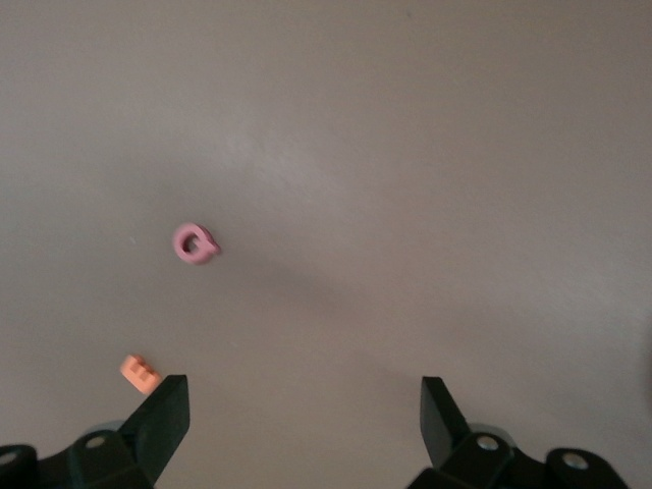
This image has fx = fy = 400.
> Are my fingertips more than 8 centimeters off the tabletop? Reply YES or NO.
YES.
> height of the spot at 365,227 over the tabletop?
0.0 centimeters.
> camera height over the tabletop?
31.5 centimeters.
